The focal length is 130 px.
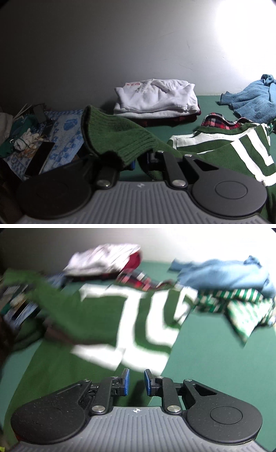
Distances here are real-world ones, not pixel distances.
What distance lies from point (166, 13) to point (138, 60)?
0.24m

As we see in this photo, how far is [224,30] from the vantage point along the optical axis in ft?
1.20

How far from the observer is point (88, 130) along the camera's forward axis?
0.07 m

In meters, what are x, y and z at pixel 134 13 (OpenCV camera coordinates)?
(-0.032, -0.400, 0.388)

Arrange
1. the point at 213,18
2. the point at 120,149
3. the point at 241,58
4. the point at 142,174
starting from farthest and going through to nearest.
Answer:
the point at 241,58 → the point at 213,18 → the point at 142,174 → the point at 120,149

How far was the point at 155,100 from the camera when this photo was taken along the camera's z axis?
39.7cm

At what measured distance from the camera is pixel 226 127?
12.88 inches

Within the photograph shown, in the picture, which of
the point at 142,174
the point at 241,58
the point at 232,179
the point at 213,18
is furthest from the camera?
the point at 241,58

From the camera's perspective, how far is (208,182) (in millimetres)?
55

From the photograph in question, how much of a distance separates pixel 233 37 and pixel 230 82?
0.22m

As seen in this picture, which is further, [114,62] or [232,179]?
[114,62]

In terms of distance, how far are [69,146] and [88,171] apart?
0.38 metres

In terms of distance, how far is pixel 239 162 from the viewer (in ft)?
0.72

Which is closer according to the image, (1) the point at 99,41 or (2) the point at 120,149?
(2) the point at 120,149

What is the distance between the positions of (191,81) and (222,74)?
6.18 inches

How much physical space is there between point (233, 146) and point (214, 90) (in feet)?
1.12

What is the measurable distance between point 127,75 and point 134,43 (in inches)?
5.65

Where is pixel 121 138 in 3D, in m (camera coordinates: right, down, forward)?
(-0.015, 0.018, 0.094)

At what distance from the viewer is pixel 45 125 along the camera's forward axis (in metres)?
0.49

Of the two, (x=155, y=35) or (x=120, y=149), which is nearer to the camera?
(x=120, y=149)

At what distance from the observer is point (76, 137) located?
0.41 metres

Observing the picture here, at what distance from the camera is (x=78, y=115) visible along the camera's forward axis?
0.53 m

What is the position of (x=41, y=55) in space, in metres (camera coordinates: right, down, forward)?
(-0.572, -0.335, 0.501)
